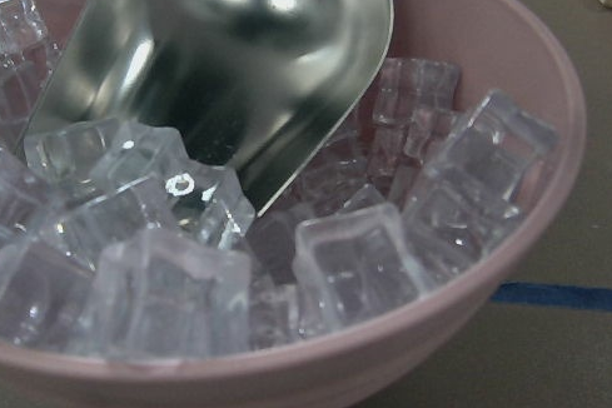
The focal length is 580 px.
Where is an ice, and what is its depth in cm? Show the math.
Location: (172, 293)
Edges: (94, 294), (247, 294)
Span in the image = 247 − 94 = 153 px
Actual span ≈ 3.0 cm
Depth = focal length × actual span / span in the image = 580 × 3.0 / 153 = 11.4 cm
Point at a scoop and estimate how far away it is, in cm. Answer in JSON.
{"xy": [233, 26], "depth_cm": 20.3}
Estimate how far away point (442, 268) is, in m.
0.134
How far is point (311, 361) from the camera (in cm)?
11.5
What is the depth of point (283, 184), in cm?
18.8
